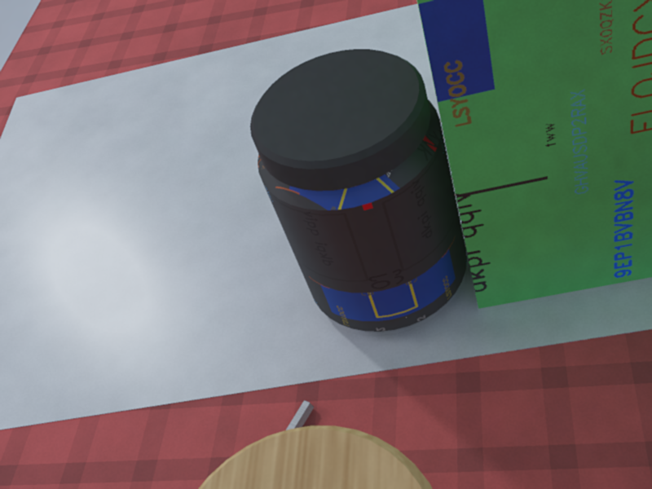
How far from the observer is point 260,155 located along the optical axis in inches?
11.93

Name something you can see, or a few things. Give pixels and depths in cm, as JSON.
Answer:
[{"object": "jar", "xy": [362, 187], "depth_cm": 29.2}]

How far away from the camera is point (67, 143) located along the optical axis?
51.4cm

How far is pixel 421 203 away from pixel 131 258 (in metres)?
0.19

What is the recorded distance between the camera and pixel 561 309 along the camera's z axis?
34.1 centimetres

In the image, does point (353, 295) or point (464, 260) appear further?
point (464, 260)

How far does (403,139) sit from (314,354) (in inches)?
4.55

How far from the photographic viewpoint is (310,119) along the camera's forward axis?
30.0 centimetres

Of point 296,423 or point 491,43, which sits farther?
point 296,423

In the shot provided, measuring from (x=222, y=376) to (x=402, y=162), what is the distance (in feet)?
0.44

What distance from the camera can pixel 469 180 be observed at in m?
0.29

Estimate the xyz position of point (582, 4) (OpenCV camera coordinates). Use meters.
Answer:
(0.076, -0.072, 0.243)

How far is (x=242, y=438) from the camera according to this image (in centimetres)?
33.9

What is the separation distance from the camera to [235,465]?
6.77 inches

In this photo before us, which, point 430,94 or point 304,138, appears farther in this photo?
point 430,94

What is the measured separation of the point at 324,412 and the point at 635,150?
0.16 m

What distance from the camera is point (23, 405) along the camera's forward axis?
0.38 meters

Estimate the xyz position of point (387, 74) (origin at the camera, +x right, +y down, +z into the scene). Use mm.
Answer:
(23, -64, 306)
